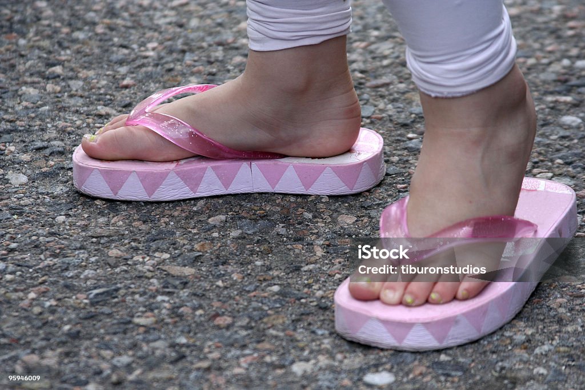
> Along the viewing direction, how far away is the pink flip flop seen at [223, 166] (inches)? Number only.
25.3
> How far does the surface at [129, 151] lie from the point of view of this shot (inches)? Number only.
25.3
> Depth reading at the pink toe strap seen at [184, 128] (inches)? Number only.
25.3
